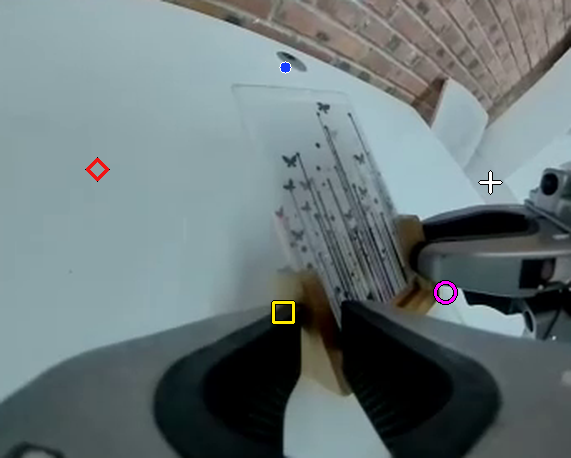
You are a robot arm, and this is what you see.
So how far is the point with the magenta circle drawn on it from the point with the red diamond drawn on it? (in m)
0.335 metres
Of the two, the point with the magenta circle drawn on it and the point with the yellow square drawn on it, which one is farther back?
the point with the magenta circle drawn on it
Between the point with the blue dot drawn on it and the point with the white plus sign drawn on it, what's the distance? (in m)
1.050 metres
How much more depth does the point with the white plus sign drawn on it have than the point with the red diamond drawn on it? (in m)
0.735 metres
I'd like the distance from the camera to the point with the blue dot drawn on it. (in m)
0.343 metres
